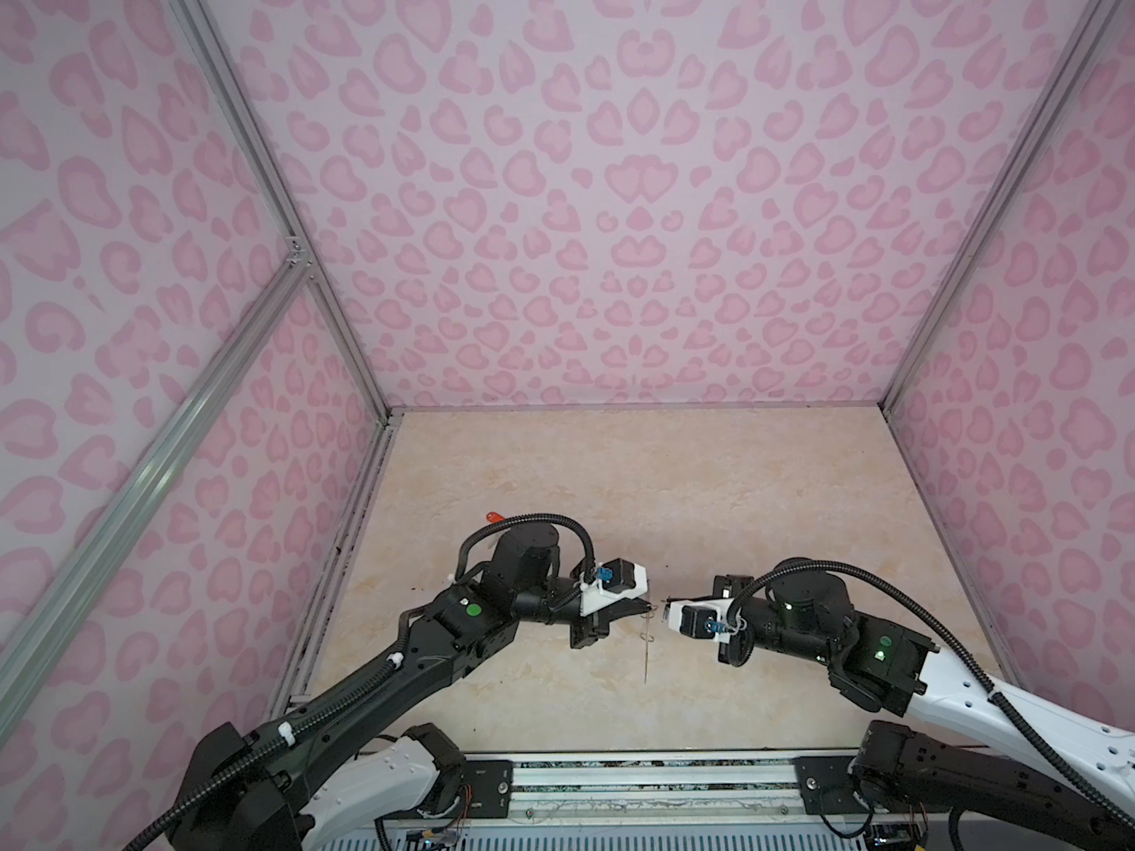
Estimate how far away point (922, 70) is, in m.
0.766
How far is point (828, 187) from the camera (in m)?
0.893
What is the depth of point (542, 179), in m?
0.885
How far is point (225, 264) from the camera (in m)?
0.783
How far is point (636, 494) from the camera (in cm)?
107.6
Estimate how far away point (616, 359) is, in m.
1.166
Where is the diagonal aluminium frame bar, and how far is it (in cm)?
(294, 270), 90.0 cm
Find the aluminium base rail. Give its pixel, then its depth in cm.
(733, 788), 75.9 cm
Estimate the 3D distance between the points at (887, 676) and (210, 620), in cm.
86.9
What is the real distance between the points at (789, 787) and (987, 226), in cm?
95.6
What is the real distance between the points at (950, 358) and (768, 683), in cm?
73.0
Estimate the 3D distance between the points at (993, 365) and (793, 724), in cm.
71.3
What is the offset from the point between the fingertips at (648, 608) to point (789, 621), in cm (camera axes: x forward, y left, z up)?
-14.3, -13.9, 2.8
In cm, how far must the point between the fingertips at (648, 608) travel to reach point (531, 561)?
20.5
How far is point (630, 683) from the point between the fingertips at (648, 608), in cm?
21.9
